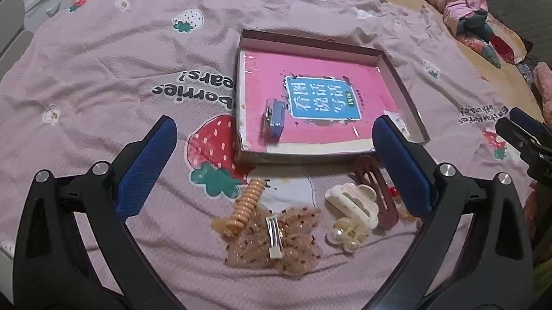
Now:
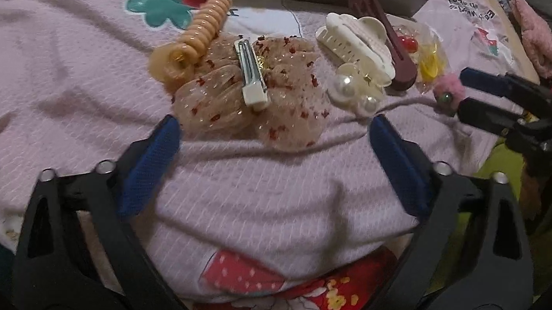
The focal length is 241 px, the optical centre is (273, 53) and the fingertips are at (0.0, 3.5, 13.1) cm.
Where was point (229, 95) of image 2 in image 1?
[261, 250]
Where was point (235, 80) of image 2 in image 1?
[265, 242]
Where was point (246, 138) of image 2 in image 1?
[269, 268]
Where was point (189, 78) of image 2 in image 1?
[238, 236]
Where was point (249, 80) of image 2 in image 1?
[273, 244]
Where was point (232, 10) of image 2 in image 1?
[266, 182]
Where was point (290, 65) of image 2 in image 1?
[299, 233]
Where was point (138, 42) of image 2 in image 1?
[203, 209]
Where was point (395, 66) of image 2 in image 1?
[380, 217]
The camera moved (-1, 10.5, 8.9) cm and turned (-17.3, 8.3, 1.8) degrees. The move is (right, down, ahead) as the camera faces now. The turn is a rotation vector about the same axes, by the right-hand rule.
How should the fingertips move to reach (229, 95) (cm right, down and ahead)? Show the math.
Match in image 1: (261, 250)
Lens distortion: too large to triangulate
Depth ≈ 12.2 cm
Right of the camera = (x - centre x) * depth / focal length = (229 - 273) * 12.2 / 241 = -2.2 cm
Down from the camera = (y - centre y) * depth / focal length = (95 - 53) * 12.2 / 241 = 2.1 cm
Offset = (right, down, depth) - fingertips = (-2.2, 2.1, 12.2) - (0.0, 3.5, 13.1) = (-2.2, -1.4, -0.9) cm
Is that point where the fingertips would close? maybe
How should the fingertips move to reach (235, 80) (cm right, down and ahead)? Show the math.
Match in image 1: (265, 242)
Lens distortion: too large to triangulate
Depth ≈ 12.8 cm
Right of the camera = (x - centre x) * depth / focal length = (235 - 273) * 12.8 / 241 = -2.0 cm
Down from the camera = (y - centre y) * depth / focal length = (80 - 53) * 12.8 / 241 = 1.4 cm
Offset = (right, down, depth) - fingertips = (-2.0, 1.4, 12.8) - (0.0, 3.5, 13.1) = (-2.0, -2.1, -0.3) cm
Is that point where the fingertips would close? no
